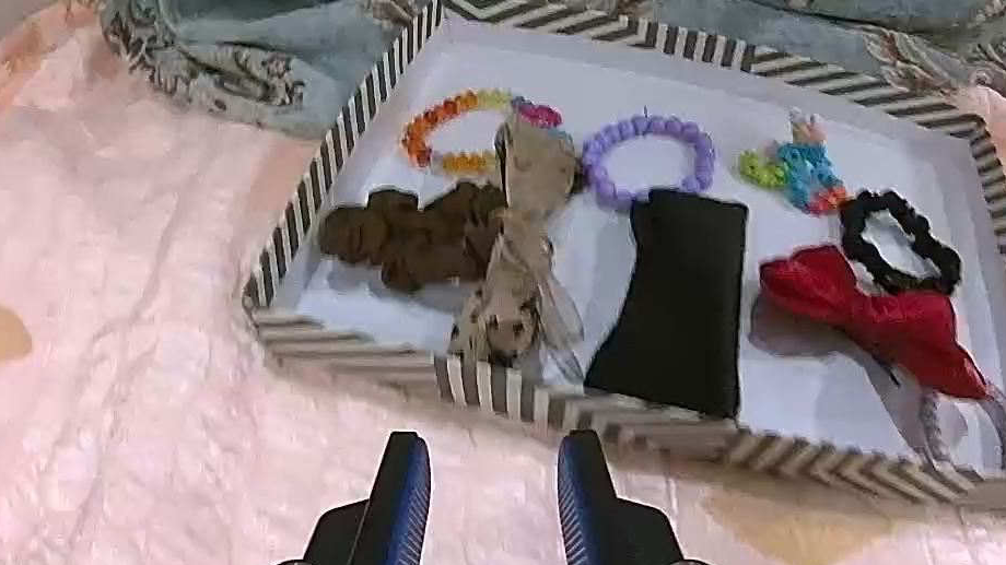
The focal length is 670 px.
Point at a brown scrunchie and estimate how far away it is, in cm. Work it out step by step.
Location: (437, 243)
Opposite edges: (320, 248), (495, 232)
Apparent span = sqrt((495 - 320)**2 + (248 - 232)**2) = 176 px
Physical span ~ 7.3 cm
Depth = focal length * physical span / apparent span = 670 * 7.3 / 176 = 27.8 cm
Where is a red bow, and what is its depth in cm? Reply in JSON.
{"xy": [911, 327], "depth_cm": 23.6}
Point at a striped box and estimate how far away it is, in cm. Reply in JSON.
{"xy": [291, 337], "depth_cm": 24.4}
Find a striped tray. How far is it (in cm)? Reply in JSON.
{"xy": [735, 90], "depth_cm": 34.7}
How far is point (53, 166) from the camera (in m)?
0.334
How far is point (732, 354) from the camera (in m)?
0.231
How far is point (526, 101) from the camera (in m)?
0.347
